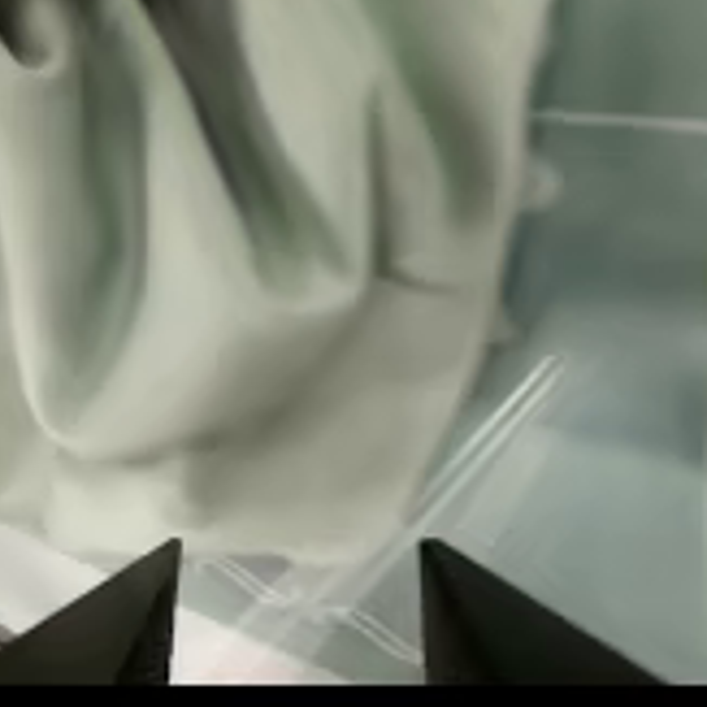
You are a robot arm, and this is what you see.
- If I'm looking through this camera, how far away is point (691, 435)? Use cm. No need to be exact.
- 16 centimeters
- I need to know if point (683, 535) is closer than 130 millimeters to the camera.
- no
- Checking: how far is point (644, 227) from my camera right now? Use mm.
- 149 millimeters
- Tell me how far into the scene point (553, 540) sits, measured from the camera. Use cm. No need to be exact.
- 19 centimeters
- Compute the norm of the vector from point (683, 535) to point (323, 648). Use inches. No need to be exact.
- 4 inches
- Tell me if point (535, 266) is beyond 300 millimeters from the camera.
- no
